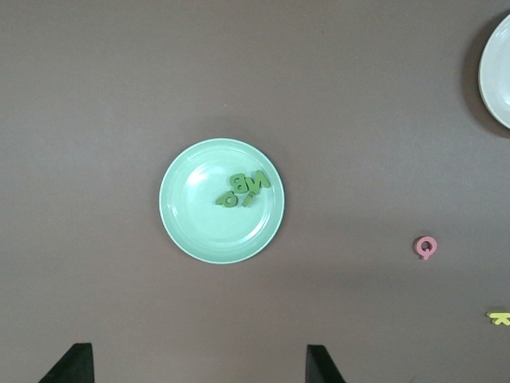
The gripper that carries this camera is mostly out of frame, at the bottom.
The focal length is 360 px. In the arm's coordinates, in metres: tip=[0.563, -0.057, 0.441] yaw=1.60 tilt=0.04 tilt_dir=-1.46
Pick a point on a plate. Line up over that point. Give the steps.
Plate: at (213, 233)
Where the gripper would land: (226, 241)
Offset right in the picture ≈ -0.022 m
Offset up in the picture ≈ 0.015 m
Picture right, in the arm's axes = (cos(yaw), sin(yaw)) = (cos(1.60), sin(1.60)) = (-0.029, 1.000)
Picture up, in the arm's axes = (-sin(yaw), cos(yaw)) = (-1.000, -0.029)
Move = offset right * picture right + offset up * picture up = -0.022 * (-0.029, 1.000) + 0.015 * (-1.000, -0.029) = (-0.014, -0.022) m
New position = tip + move = (0.563, -0.057) + (-0.014, -0.022) = (0.549, -0.079) m
Length of the move = sqrt((-0.014)^2 + (-0.022)^2) = 0.026 m
Lined up before moving (within 0.02 m)? 0.026 >= 0.02, so no
